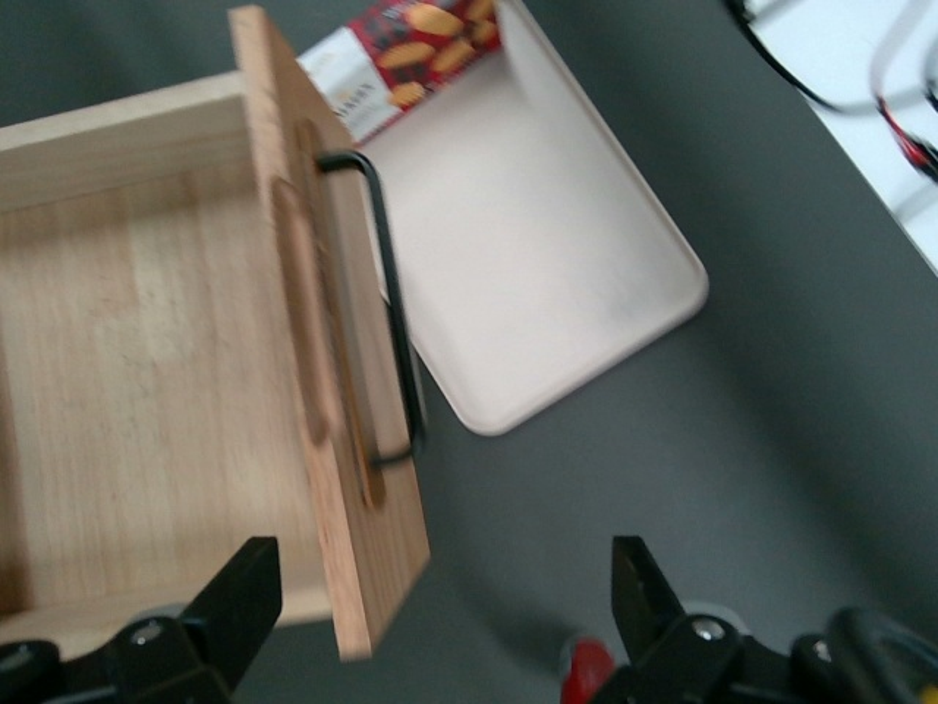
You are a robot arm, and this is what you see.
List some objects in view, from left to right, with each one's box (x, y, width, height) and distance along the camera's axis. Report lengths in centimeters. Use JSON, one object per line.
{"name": "wooden drawer", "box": [0, 7, 428, 650], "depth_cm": 35.1}
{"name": "red almond snack package", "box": [299, 0, 201, 144], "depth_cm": 47.9}
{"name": "red object", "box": [347, 0, 154, 111], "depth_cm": 48.7}
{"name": "white plastic tray", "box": [365, 1, 341, 433], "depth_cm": 54.5}
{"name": "red object", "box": [560, 638, 56, 66], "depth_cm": 48.2}

